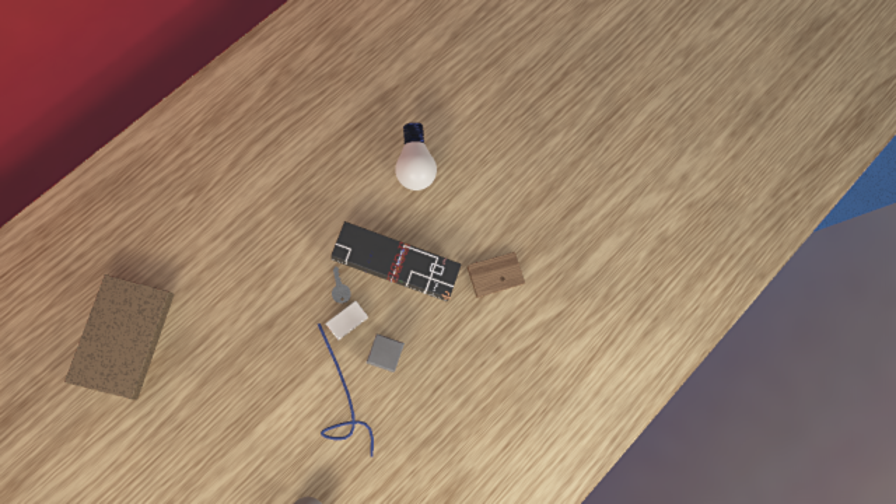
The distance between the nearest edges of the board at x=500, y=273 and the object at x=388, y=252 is 1 cm.
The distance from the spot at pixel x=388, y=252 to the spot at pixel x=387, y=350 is 11 cm.
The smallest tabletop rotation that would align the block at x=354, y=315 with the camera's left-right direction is 38 deg.
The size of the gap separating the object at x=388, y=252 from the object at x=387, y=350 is 7 cm.
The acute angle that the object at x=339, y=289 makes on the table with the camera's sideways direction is 68 deg.
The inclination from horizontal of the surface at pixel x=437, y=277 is 0 deg.
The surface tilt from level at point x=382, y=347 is 0 deg.
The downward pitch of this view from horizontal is 76 deg.
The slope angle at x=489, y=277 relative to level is 0 deg.
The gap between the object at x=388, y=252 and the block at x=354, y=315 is 4 cm.
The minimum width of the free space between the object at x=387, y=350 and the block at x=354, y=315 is 2 cm.
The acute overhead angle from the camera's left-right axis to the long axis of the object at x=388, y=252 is 19 deg.
